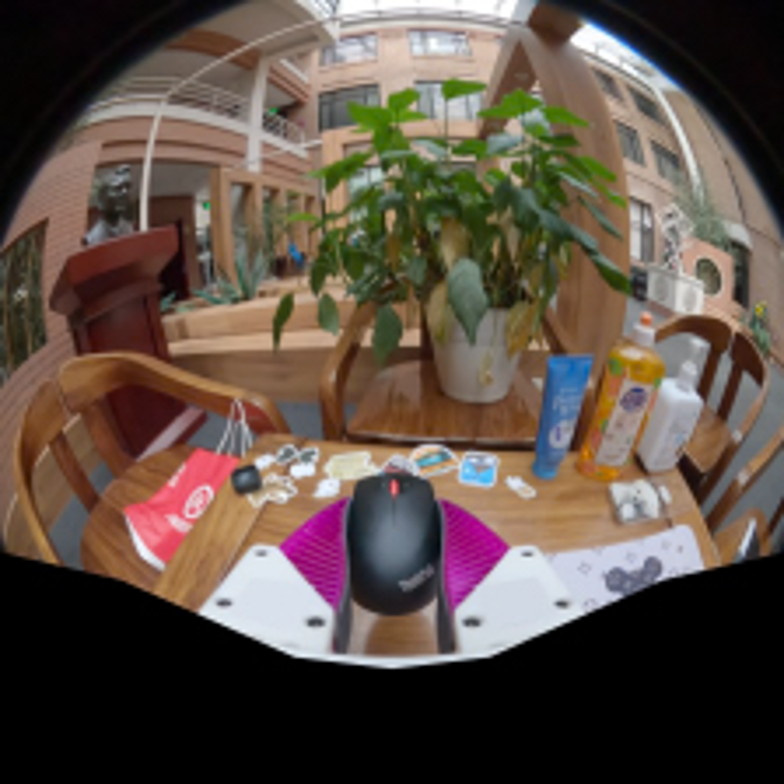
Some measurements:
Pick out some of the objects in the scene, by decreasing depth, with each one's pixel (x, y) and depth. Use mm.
- wooden chair: [383, 414]; 807 mm
- sticker: [285, 453]; 418 mm
- sticker: [428, 460]; 401 mm
- red paper bag: [159, 526]; 397 mm
- sticker: [341, 467]; 395 mm
- sticker: [302, 470]; 388 mm
- sticker: [477, 467]; 382 mm
- sticker: [327, 488]; 361 mm
- sticker: [519, 484]; 346 mm
- blue tube: [565, 376]; 294 mm
- orange soap bottle: [631, 379]; 263 mm

